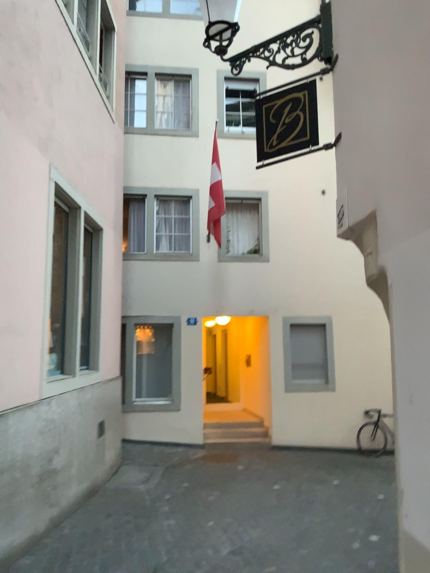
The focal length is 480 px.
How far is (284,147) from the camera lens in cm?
345

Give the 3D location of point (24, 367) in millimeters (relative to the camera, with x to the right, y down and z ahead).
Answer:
(-1614, 740, 4059)

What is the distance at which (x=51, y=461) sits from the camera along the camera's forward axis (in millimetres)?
4570

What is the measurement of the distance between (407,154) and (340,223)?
0.93 metres

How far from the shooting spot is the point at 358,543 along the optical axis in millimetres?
4258

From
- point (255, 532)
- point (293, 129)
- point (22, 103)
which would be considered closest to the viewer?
point (293, 129)

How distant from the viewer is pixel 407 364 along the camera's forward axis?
210 cm

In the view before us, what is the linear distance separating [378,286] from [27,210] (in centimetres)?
305

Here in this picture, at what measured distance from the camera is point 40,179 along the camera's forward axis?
14.6 ft

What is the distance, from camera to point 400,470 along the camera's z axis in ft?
6.94

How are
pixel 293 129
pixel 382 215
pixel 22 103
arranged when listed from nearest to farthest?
pixel 382 215 → pixel 293 129 → pixel 22 103

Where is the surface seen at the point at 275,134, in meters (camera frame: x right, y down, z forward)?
(0.45, -1.08, 3.52)

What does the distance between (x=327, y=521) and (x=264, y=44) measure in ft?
14.7

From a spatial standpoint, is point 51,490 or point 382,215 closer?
point 382,215

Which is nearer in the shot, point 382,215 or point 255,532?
point 382,215

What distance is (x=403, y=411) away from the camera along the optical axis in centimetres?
212

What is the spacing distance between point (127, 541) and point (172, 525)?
1.74ft

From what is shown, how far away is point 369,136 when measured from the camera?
99.1 inches

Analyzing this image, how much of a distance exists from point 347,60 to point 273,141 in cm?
78

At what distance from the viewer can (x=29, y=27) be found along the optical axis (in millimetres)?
4270

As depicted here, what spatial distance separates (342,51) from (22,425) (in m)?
3.76

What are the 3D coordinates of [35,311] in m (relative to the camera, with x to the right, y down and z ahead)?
(-1.57, 0.27, 4.19)
